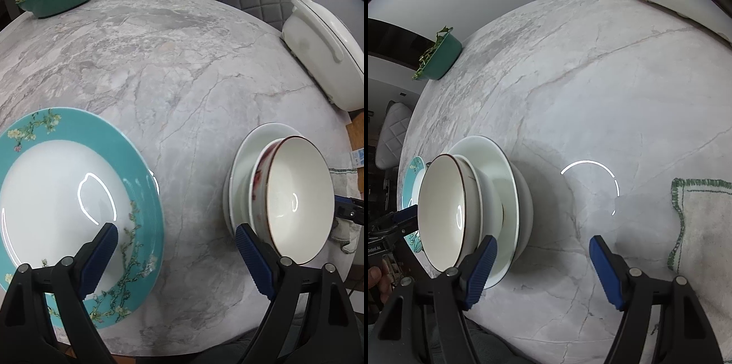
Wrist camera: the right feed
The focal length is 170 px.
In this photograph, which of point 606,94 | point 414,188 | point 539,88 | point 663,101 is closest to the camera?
point 663,101

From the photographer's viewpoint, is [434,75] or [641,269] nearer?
[641,269]

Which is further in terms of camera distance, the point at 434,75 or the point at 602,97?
the point at 434,75

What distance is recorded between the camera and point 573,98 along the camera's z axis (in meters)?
0.171

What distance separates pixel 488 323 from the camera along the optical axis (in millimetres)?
183

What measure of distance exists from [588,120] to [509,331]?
11.17 inches

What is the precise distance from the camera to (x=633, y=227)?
4.88 inches

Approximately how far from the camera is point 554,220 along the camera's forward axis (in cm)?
15.7

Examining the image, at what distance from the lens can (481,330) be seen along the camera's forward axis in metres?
0.184

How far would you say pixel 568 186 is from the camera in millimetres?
156

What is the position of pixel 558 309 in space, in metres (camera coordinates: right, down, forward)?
(0.010, 0.131, 0.140)

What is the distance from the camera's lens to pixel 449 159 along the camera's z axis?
0.123 metres

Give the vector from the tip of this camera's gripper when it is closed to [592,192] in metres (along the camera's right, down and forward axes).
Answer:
(0.042, -0.037, 0.019)

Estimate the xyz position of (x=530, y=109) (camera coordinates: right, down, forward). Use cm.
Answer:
(-2.3, -8.8, 19.3)

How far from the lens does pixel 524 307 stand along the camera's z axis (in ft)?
0.520

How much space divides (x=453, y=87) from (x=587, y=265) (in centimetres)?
46.0

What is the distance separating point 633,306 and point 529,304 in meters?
0.152

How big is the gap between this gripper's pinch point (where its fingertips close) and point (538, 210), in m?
0.044

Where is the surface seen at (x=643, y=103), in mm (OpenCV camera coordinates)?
(91, -78, 136)

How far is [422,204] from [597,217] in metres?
0.176

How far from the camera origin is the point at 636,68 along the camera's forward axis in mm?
141

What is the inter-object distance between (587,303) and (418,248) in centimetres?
30.3

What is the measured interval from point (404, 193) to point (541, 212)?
0.348 meters

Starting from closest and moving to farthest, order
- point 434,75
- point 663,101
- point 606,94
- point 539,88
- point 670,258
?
1. point 670,258
2. point 663,101
3. point 606,94
4. point 539,88
5. point 434,75

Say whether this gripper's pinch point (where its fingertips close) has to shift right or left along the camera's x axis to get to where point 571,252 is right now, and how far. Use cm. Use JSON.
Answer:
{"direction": "right", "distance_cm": 2.5}

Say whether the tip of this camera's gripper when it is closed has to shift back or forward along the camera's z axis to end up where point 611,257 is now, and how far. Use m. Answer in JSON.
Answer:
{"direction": "back", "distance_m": 0.043}
